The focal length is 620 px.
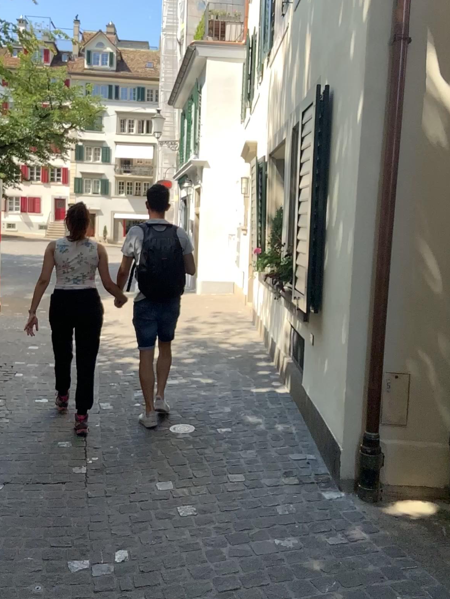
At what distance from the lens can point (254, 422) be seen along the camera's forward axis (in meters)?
4.67

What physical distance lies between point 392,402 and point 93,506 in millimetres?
1716

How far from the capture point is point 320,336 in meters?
4.12

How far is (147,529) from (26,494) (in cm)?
77

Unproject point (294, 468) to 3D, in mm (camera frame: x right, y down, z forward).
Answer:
(424, 1032, 3824)

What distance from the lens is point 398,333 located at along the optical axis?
3.43 metres

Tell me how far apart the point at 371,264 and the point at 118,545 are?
6.26 feet

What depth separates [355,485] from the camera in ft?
11.6

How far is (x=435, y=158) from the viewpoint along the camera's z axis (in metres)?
3.28

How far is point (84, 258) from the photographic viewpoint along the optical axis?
4482 millimetres

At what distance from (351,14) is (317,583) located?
9.97 ft

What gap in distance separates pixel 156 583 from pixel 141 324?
86.4 inches

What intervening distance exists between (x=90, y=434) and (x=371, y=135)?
2.77 meters

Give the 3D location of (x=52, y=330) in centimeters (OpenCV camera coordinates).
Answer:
(-128, 23, 461)

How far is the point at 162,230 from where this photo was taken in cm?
440

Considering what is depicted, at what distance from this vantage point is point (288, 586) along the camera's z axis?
2.63 metres

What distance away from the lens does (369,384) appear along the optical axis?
339cm

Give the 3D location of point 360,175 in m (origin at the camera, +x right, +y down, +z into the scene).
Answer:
(0.75, -0.68, 3.37)
